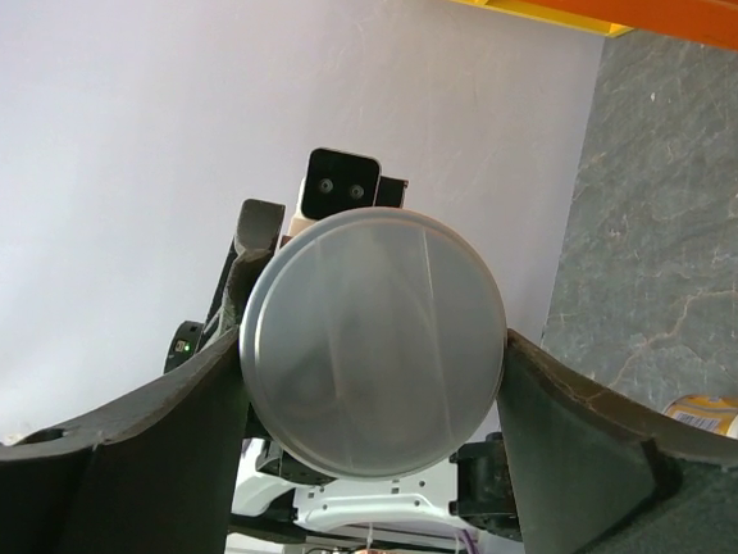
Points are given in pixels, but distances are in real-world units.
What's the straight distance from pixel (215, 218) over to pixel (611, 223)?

approx. 53.7 cm

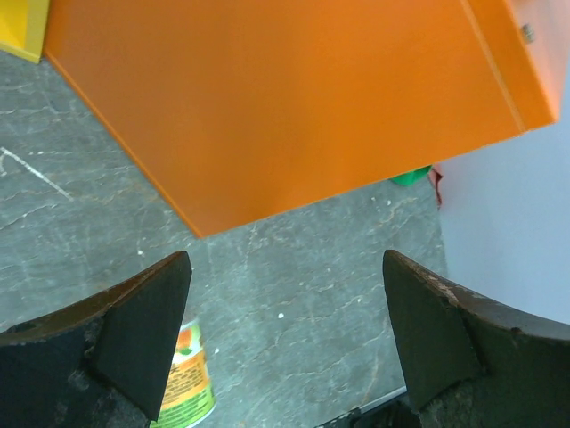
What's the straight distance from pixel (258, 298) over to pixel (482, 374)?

approx. 38.1 cm

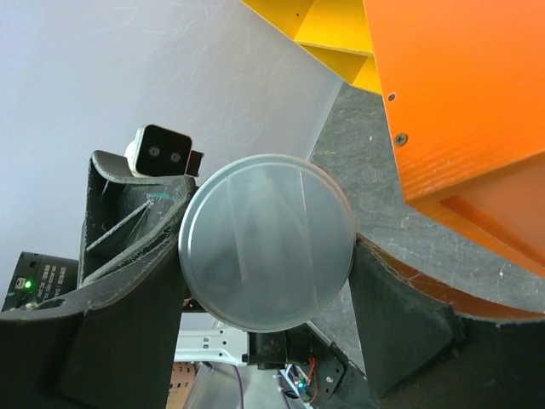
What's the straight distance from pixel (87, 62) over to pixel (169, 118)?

approx. 17.0 cm

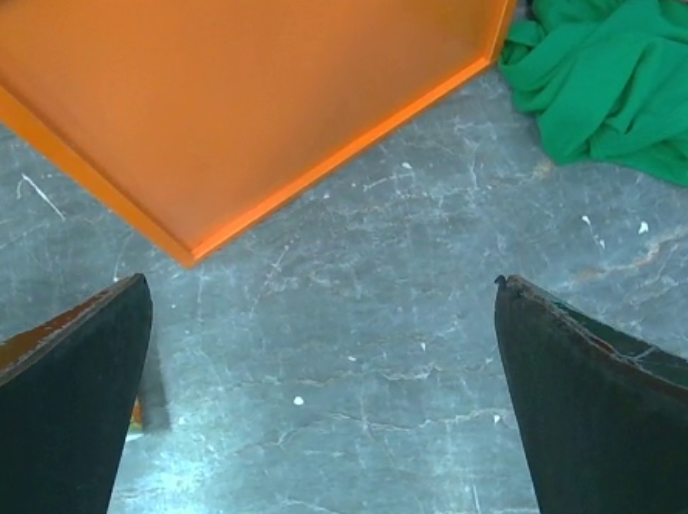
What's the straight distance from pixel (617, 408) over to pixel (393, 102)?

approx. 45.4 cm

